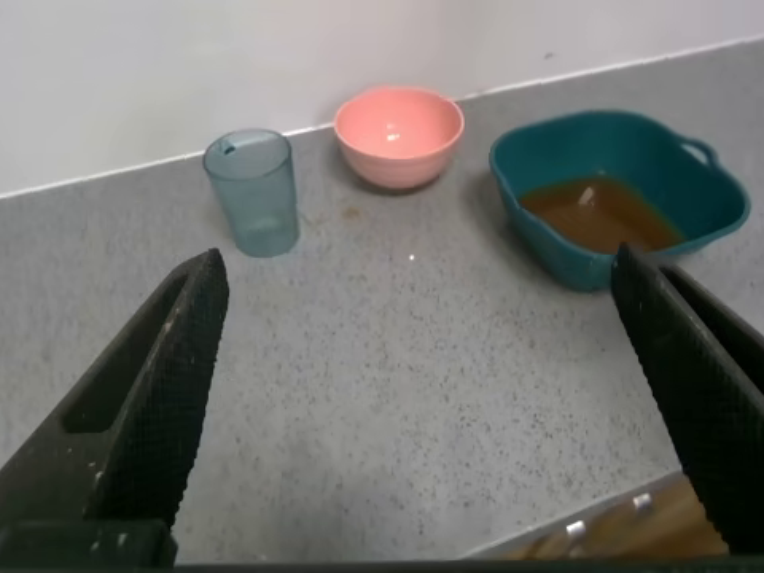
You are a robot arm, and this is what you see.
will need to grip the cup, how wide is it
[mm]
76

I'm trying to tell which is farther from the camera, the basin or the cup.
basin

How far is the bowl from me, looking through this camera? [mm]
641

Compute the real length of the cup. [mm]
128

